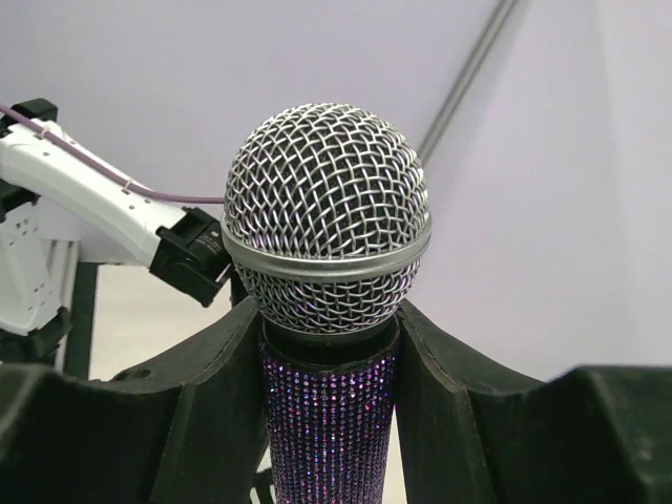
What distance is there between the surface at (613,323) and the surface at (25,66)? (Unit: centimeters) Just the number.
99.6
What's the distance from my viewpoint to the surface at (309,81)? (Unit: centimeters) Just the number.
79.7
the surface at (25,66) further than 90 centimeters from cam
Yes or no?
No
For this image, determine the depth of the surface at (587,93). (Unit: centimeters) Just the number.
67.6
